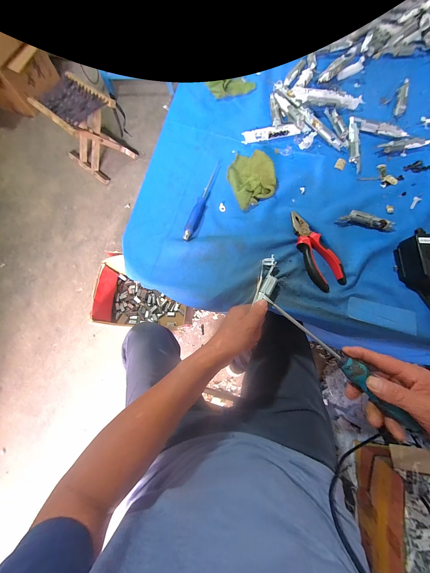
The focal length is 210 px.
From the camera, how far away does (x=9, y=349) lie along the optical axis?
0.946 m

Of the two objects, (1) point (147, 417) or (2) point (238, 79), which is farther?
(2) point (238, 79)

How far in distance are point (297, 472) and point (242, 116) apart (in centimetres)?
72.5

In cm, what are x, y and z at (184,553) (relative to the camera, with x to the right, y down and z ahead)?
(-3.3, 28.9, 22.5)

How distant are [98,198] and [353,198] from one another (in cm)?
125.2

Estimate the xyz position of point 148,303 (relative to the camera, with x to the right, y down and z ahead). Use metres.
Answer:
(-0.314, 0.080, 0.982)

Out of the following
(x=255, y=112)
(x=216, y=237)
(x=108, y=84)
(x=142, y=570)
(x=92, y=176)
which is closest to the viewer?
(x=142, y=570)

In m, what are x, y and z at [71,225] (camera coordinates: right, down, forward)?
(-0.787, -0.334, 1.145)

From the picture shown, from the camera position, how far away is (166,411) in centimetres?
27.3

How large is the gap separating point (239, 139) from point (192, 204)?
0.656ft

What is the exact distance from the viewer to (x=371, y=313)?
0.356m

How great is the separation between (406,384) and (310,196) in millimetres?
349

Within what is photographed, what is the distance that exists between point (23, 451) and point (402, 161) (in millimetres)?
1522

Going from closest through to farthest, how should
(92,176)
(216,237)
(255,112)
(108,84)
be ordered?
(216,237), (255,112), (92,176), (108,84)

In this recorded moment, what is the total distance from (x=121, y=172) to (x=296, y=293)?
1320 millimetres

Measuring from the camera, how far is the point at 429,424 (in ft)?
0.735

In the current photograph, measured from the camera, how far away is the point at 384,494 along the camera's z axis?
62.9 cm

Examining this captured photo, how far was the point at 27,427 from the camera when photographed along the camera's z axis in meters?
0.834

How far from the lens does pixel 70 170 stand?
48.40 inches

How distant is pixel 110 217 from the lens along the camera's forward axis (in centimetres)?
116.6

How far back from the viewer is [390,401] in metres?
0.244

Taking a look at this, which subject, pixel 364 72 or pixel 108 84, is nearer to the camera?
pixel 364 72
